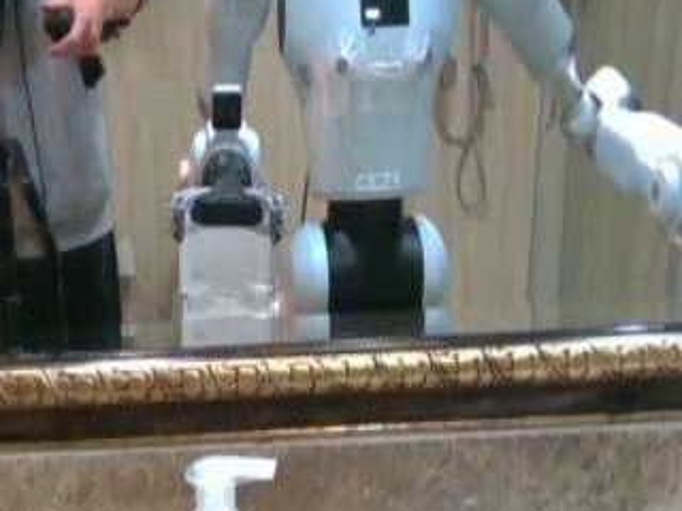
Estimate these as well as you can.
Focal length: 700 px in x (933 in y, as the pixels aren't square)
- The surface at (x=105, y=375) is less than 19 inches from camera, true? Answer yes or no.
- yes
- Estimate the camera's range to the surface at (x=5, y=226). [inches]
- 43.9 inches
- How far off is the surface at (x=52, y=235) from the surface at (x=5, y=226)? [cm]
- 8.0 centimeters
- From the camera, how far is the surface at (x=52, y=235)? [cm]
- 114.4 centimeters
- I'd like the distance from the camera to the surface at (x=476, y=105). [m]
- 2.341 meters
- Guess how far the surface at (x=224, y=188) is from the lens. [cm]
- 66.9 centimeters
